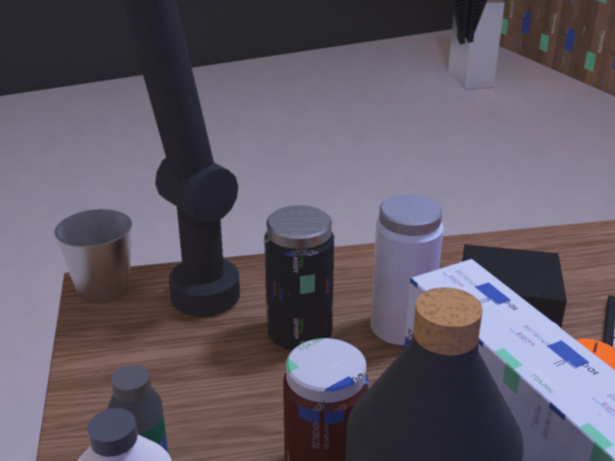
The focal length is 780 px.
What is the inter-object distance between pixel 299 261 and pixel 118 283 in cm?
24.2

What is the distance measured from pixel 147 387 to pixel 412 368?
0.324m

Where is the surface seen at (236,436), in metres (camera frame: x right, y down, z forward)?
(-0.064, 0.185, 0.703)

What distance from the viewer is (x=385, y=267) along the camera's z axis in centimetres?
76.7

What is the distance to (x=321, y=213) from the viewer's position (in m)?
0.769

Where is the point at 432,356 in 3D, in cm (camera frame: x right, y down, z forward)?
(5.6, 5.6, 34.7)

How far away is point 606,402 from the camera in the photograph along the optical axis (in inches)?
18.02

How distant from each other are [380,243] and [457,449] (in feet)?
1.385

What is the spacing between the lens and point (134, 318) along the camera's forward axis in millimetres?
853

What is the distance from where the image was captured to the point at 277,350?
80.6 centimetres

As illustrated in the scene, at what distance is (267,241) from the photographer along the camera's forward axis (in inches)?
29.87

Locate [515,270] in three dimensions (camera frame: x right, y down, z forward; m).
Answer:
(0.227, 0.044, 0.845)

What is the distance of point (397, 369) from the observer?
1.201ft

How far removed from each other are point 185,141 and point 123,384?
251 millimetres

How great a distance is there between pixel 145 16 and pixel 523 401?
1.459ft

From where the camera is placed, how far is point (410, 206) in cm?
76.2

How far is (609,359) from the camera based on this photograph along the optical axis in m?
0.677
